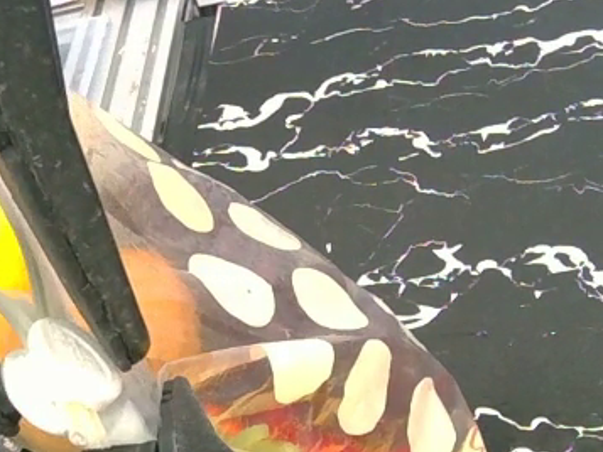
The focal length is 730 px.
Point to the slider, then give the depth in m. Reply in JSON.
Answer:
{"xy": [66, 376], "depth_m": 0.097}

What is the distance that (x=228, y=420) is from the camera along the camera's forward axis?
0.160 metres

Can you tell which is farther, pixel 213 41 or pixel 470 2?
pixel 213 41

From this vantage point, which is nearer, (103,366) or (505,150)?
(103,366)

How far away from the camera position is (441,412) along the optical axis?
243 mm

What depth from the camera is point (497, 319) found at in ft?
1.227

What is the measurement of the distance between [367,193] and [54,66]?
1.166 ft

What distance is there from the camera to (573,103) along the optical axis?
17.48 inches

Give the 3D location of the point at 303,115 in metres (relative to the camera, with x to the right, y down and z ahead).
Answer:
(-0.001, -0.070, 0.484)

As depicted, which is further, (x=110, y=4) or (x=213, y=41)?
(x=110, y=4)

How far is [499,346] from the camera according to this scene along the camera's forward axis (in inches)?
14.37

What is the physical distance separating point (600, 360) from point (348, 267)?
0.418 ft

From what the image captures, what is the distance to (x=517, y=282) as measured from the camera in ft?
1.259

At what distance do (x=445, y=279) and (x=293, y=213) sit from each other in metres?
0.096

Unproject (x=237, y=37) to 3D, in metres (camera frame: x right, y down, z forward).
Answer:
(-0.049, -0.136, 0.546)

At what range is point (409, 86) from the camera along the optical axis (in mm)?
478

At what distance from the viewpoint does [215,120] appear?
0.499m
